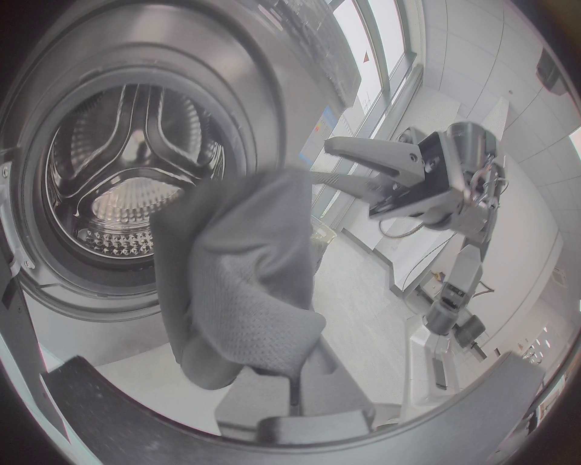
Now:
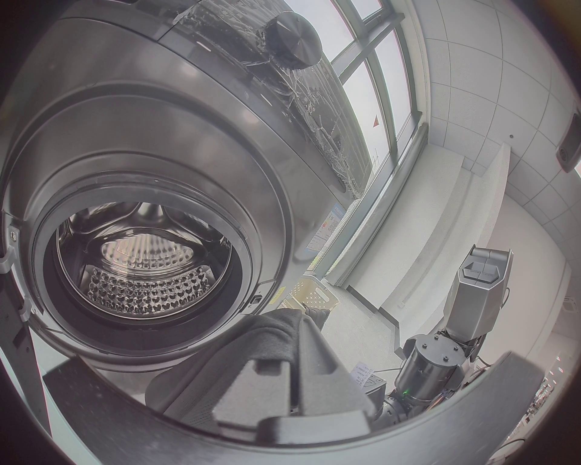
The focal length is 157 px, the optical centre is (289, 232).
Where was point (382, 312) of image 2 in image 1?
[376, 253]
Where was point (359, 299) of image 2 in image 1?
[353, 240]
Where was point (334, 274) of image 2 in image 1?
[328, 216]
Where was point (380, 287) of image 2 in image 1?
[373, 230]
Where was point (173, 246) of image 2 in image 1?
[163, 187]
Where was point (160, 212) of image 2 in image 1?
[148, 152]
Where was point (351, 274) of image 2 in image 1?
[345, 216]
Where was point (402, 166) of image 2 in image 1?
[395, 105]
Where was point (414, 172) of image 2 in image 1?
[408, 113]
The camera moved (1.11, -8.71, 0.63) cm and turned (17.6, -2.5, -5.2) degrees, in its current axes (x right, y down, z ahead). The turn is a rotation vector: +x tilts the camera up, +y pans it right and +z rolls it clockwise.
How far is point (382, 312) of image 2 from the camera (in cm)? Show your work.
Same point in image 1: (376, 253)
Lens distortion: too large to triangulate
Depth by eye: about 201.3 cm
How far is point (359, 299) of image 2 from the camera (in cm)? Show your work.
Same point in image 1: (353, 240)
Lens distortion: too large to triangulate
Depth by eye: about 207.7 cm
